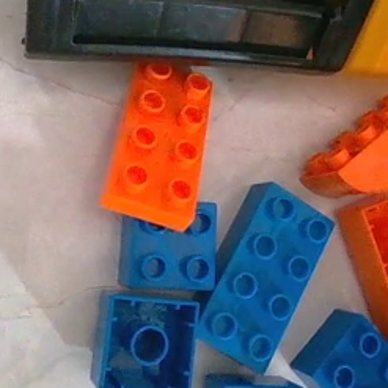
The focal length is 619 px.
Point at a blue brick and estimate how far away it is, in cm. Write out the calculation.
Location: (266, 268)
Edge pixels: (223, 352), (297, 196)
Apparent size = √((297 - 223)² + (352 - 196)²) = 173 px
True size ≈ 6.4 cm
Distance = focal length · true size / apparent size = 619 · 6.4 / 173 = 22.9 cm
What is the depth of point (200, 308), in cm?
22.2
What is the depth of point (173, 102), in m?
0.232
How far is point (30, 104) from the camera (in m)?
0.232
